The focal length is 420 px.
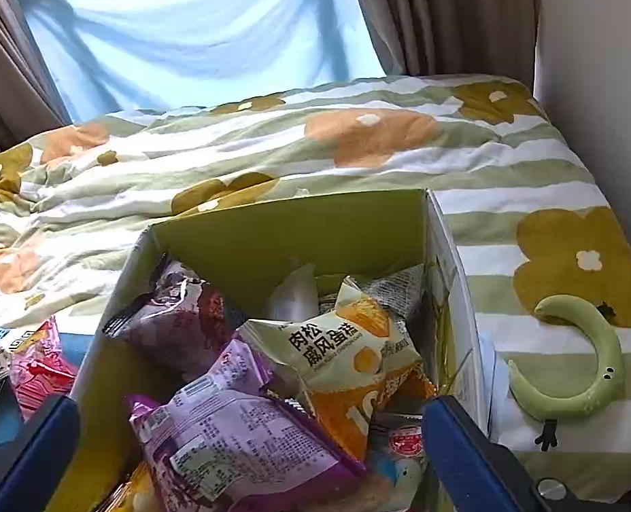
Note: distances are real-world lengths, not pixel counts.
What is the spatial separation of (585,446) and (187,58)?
147.8 centimetres

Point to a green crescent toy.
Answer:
(606,349)

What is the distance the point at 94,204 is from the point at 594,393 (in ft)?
3.472

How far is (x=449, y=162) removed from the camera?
2.486 ft

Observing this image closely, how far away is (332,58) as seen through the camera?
129.7 cm

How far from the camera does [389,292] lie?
30.2cm

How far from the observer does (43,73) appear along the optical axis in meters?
1.174

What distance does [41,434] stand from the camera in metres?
0.074

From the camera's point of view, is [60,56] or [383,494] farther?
[60,56]

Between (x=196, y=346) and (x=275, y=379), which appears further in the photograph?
(x=196, y=346)

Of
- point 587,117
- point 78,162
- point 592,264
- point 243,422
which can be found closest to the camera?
point 243,422

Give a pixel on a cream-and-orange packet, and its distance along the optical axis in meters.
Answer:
(349,356), 0.217 meters

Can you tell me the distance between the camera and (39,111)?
3.893 feet

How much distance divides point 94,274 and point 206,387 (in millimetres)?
664

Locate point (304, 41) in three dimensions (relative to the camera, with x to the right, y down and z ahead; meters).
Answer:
(-0.014, -0.711, 1.256)

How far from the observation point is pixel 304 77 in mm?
1339

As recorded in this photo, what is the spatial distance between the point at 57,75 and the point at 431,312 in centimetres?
160.0

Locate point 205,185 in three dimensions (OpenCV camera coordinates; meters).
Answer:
(-0.229, -0.150, 0.849)

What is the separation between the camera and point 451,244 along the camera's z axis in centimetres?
25.8

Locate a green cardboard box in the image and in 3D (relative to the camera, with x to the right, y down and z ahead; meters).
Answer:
(288,234), at (-0.021, -0.017, 0.335)
